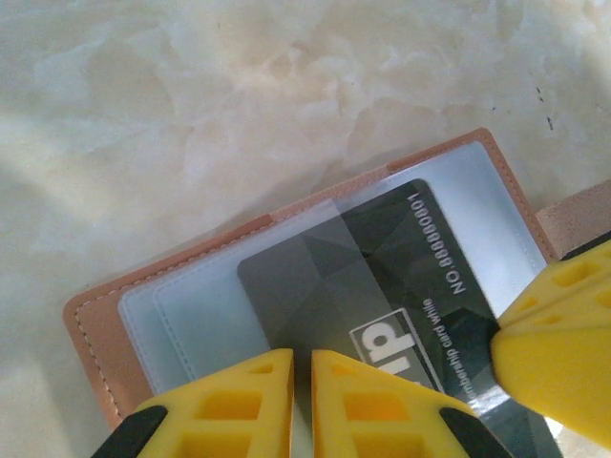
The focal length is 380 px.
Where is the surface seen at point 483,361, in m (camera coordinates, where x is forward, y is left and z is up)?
(0.091, -0.045, -0.031)

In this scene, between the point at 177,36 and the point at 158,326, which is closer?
the point at 158,326

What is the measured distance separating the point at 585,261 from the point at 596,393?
37mm

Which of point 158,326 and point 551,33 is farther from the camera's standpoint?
point 551,33

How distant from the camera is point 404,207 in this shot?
0.310 feet

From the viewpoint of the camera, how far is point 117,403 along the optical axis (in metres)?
0.090

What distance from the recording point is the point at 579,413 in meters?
0.075

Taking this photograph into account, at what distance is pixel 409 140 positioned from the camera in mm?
138

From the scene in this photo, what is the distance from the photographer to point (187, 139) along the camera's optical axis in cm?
11.0

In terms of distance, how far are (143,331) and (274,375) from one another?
0.119 ft

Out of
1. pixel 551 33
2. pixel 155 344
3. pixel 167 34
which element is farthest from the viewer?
pixel 551 33

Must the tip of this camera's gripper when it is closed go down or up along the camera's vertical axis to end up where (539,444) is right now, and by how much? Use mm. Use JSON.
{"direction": "down", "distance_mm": 17}

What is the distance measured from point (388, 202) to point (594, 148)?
147 mm

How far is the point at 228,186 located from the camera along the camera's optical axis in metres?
0.111

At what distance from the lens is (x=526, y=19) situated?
0.581ft

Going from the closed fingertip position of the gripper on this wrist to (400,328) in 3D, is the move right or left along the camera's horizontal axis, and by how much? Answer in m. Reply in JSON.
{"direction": "right", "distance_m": 0.024}

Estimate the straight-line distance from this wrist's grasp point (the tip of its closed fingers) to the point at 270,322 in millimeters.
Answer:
14

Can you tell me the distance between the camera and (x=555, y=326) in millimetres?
78

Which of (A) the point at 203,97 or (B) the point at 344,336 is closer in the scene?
(B) the point at 344,336

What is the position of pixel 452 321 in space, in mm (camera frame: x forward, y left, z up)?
(91, -38, -22)

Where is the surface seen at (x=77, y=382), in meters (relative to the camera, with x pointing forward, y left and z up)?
(0.090, 0.053, -0.036)

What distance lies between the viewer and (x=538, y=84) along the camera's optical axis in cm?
17.1

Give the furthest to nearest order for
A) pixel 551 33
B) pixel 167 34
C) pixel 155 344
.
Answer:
pixel 551 33 → pixel 167 34 → pixel 155 344

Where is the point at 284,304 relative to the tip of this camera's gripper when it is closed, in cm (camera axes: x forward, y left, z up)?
(0.1, 0.4, 1.6)

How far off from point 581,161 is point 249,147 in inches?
6.16

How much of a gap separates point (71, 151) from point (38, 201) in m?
0.015

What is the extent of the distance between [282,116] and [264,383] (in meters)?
0.083
